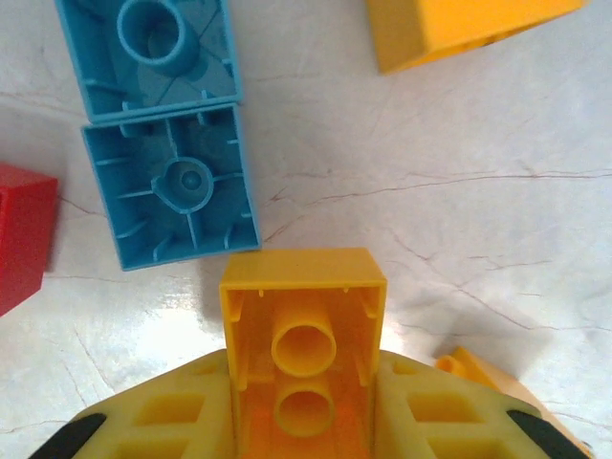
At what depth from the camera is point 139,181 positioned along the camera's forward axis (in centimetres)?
9.4

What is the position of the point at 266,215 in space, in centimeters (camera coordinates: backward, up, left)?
(-10.6, 0.4, 1.0)

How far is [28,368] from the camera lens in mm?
112

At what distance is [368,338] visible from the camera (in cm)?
7.4

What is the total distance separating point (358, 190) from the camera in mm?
107

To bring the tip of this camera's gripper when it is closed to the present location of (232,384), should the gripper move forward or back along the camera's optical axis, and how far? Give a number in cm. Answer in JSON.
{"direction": "back", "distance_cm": 2.0}

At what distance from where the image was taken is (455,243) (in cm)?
11.3

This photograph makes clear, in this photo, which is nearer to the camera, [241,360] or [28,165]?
[241,360]

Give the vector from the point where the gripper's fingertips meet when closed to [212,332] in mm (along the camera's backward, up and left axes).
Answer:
(-21, 4, 27)

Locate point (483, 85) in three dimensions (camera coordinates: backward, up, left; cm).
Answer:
(-10.2, 4.0, -5.0)

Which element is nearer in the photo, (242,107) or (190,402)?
(190,402)

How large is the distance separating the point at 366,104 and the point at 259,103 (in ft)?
0.094

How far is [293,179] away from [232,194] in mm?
17

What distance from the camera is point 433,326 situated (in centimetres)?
12.0

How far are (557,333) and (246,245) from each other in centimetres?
11.0

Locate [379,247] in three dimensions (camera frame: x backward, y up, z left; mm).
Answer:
(-112, -5, -23)

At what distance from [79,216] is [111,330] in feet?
0.115

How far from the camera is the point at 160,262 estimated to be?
84mm

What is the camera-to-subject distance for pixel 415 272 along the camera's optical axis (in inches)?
4.51

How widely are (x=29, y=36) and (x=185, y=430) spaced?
0.319ft

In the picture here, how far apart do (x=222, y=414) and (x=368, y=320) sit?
32mm

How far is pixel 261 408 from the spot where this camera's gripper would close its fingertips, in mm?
16

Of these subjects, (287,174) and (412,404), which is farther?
(287,174)

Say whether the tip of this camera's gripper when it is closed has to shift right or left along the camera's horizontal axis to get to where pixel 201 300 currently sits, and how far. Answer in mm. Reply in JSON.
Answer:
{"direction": "left", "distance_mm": 30}

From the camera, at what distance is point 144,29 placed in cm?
8.2
